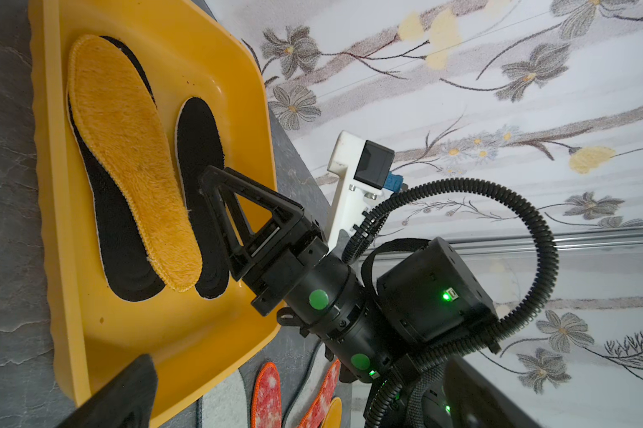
Does reaching the shallow orange-yellow plastic storage box seen at (199,336) mean moving the hand left or right? Tell me briefly.

Left, judging by the image.

Identify whether the black insole seen at (199,150) is left or right of the gripper in the image. Tell me briefly.

The black insole seen at (199,150)? left.

How far ahead, along the approach direction, is the black insole seen at (199,150) from the gripper fingers (cm)? Tell me briefly.

27.7 cm in the pointing direction.

